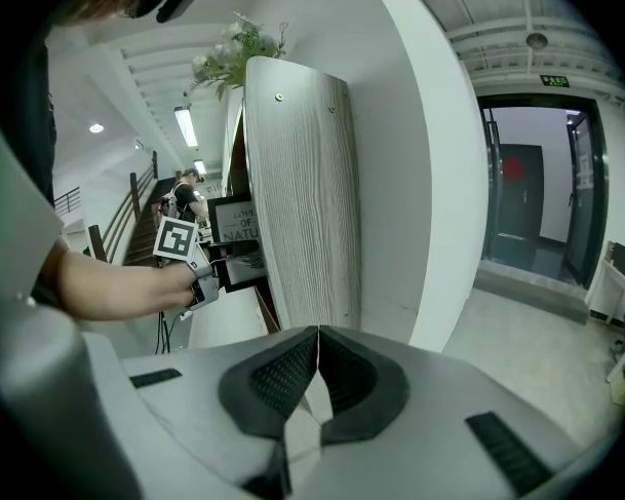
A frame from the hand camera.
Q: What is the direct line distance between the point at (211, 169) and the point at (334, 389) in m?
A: ~4.420 metres.
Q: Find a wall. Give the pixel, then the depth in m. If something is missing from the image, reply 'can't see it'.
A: (419, 167), 0.127 metres
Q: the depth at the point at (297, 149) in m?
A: ~0.139 metres.
